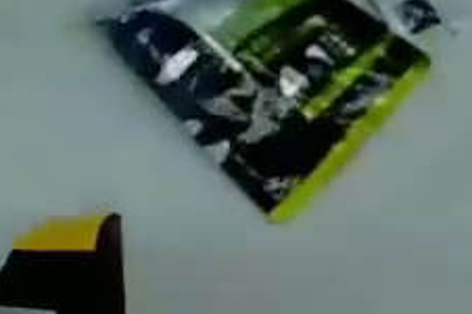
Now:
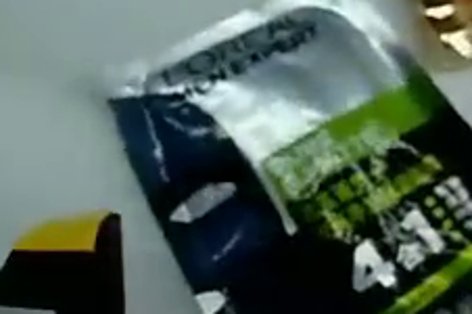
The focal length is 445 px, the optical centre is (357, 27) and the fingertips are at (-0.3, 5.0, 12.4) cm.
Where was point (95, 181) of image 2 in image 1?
[92, 74]
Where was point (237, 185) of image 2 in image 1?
[197, 51]
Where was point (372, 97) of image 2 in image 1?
out of view
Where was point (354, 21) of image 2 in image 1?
out of view
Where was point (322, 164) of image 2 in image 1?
[249, 28]
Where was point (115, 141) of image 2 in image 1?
[104, 43]
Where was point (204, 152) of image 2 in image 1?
[170, 36]
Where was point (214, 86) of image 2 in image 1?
out of view
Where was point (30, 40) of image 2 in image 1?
[14, 0]
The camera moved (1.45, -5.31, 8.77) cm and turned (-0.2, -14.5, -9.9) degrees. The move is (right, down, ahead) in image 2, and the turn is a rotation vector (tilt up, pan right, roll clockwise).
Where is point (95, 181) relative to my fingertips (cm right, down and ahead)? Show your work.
In image 1: (92, 74)
Lens distortion: too large to triangulate
Depth ≈ 13.7 cm
Right of the camera ≈ -9.8 cm
Down from the camera ≈ 5.7 cm
Offset = (right, down, depth) − fingertips = (-9.8, 5.7, 13.7) − (-0.3, 5.0, 12.4) = (-9.5, 0.7, 1.3) cm
Is that point where the fingertips would close? no
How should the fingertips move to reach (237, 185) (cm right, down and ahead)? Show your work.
In image 1: (197, 51)
Lens distortion: too large to triangulate
Depth ≈ 14.2 cm
Right of the camera ≈ -4.1 cm
Down from the camera ≈ 5.4 cm
Offset = (right, down, depth) − fingertips = (-4.1, 5.4, 14.2) − (-0.3, 5.0, 12.4) = (-3.8, 0.4, 1.8) cm
Is that point where the fingertips would close? no
